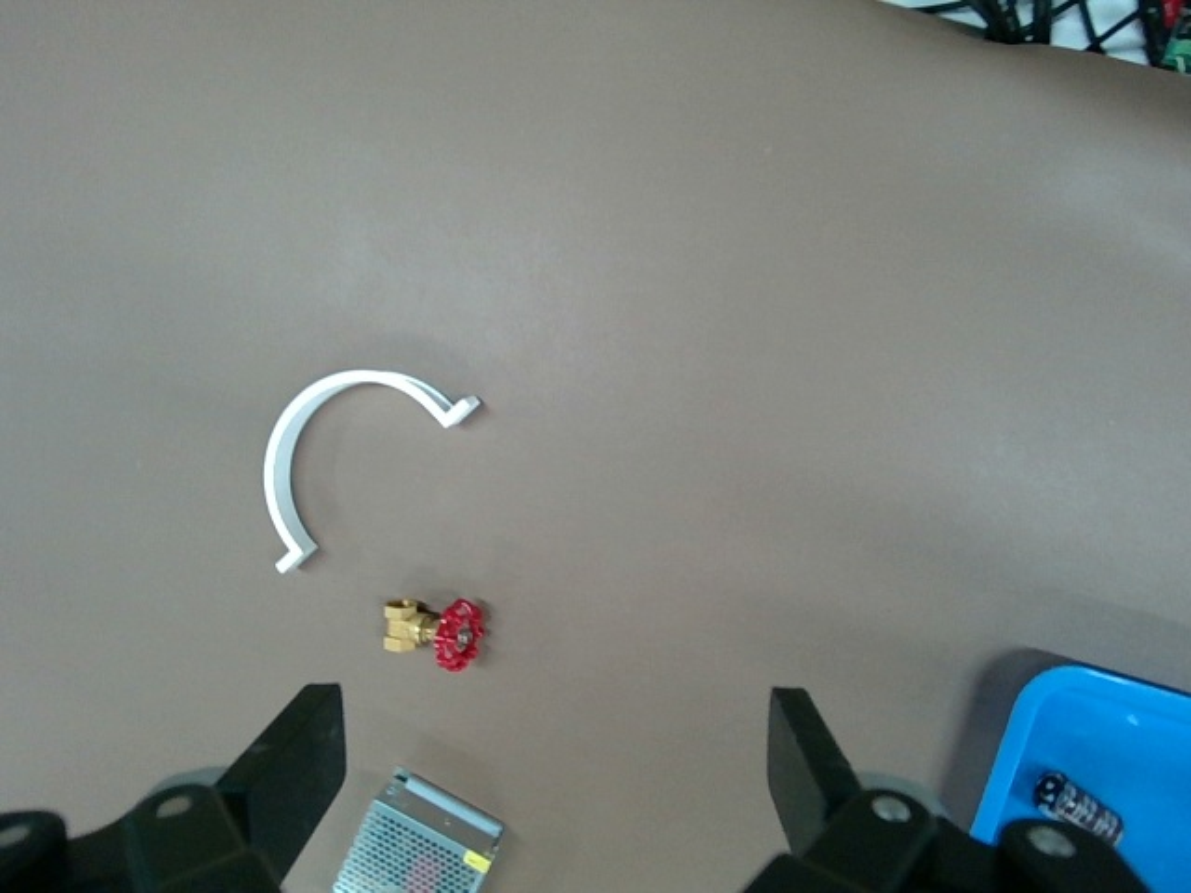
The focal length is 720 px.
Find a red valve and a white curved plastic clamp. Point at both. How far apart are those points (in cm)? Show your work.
Red valve: pixel (460, 624), depth ≈ 51.4 cm
White curved plastic clamp: pixel (449, 413), depth ≈ 51.7 cm
Offset across the image ≈ 15.0 cm
Depth offset = 51.7 - 51.4 = 0.3 cm
Total distance = √(offset across the image² + depth offset²) = √(15.0² + 0.3²) = 15.0 cm
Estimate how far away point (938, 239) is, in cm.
49.2
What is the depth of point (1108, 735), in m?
0.497
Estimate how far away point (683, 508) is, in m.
0.527
